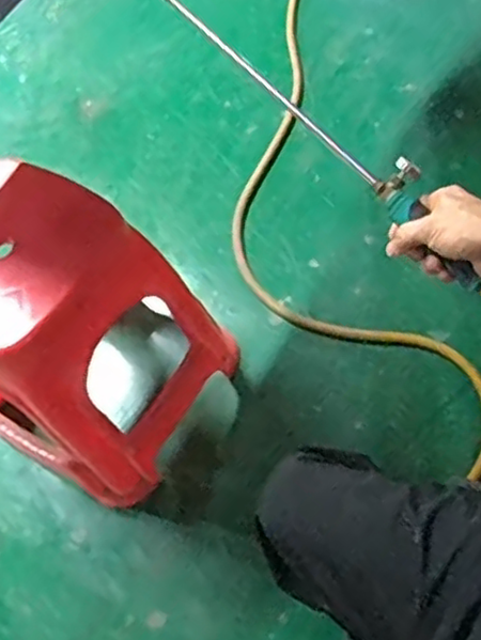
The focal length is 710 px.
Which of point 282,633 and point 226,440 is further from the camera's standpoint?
point 226,440

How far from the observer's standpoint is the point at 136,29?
1.797m

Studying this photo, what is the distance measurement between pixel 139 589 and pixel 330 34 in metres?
1.335

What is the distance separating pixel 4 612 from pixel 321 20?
147.6 cm

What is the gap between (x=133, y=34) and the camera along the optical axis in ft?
5.873

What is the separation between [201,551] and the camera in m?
1.205

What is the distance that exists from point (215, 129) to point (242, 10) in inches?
22.17

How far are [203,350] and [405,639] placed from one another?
28.34 inches

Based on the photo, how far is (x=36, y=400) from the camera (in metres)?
1.003

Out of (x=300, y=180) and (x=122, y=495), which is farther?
(x=300, y=180)

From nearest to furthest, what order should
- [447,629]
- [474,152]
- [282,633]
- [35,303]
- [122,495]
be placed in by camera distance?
[447,629] → [35,303] → [282,633] → [122,495] → [474,152]

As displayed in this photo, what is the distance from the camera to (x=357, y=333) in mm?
1332

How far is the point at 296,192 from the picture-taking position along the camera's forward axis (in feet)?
4.917

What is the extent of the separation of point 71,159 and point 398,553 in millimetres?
1277

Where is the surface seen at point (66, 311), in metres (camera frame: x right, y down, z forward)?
(-0.232, -0.013, 0.998)

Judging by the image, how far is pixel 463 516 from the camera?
25.82 inches

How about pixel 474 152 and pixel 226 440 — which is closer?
pixel 226 440

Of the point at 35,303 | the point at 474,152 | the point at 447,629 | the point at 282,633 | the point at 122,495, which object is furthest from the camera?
the point at 474,152

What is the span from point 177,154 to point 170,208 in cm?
14.3

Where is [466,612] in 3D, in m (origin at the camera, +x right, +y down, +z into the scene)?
(0.200, 0.258, 0.614)

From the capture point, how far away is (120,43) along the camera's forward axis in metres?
1.787

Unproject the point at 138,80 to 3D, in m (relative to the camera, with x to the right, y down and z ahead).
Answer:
(-0.242, -0.581, 1.732)

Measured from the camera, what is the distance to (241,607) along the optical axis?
1142 millimetres
